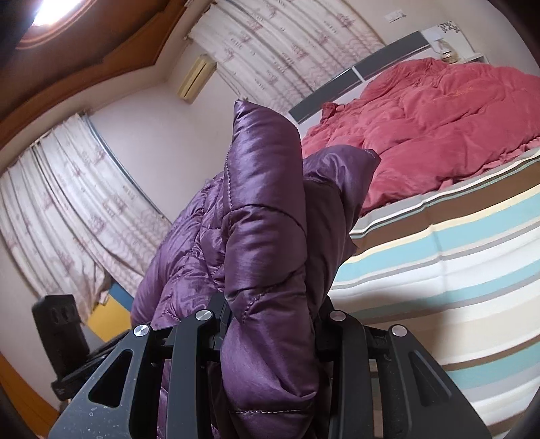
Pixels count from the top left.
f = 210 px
How far back from the lens is pixel (383, 249)? Use centimeters. A rough figure will do. roughly 30 centimeters
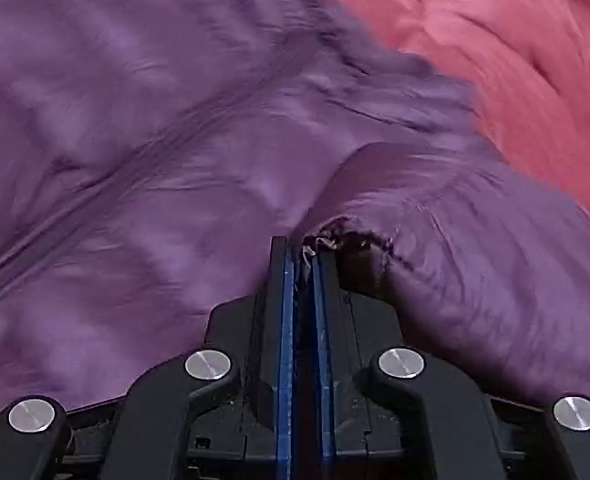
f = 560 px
How far back from the lens is pixel (482, 44)? Use centimeters. A rough figure will do. roughly 54 centimeters
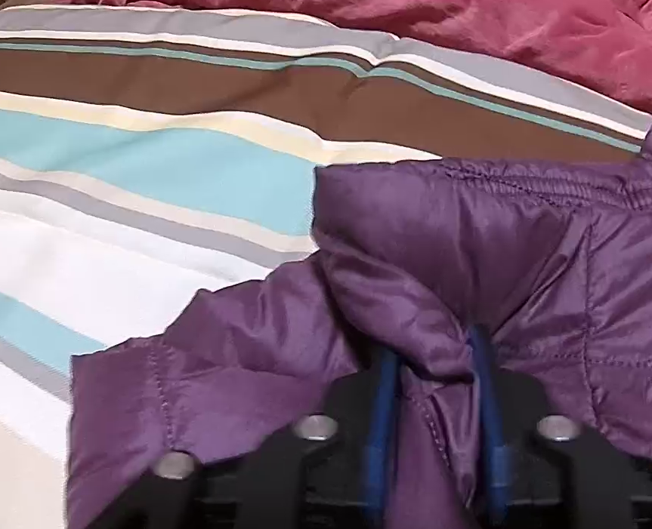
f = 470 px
How far back from the lens is pixel (628, 38)? Use centimeters. A rough figure will do. roughly 35 centimeters
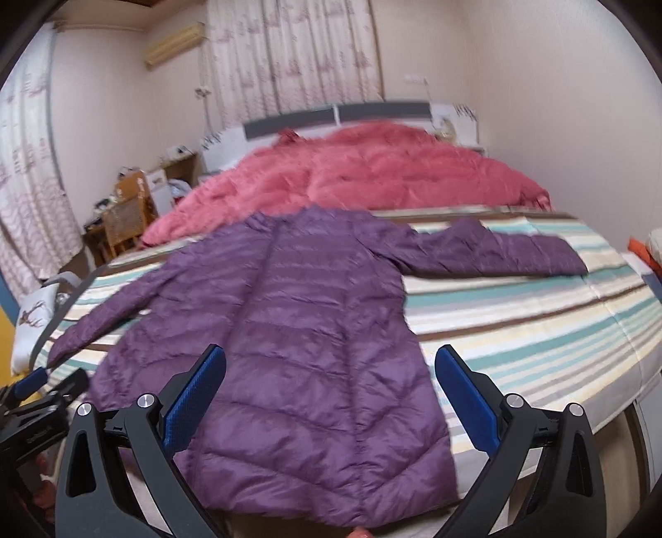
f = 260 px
How far back from the lens is pixel (218, 210)? Use centimeters. A rough figure will do. roughly 78 centimeters
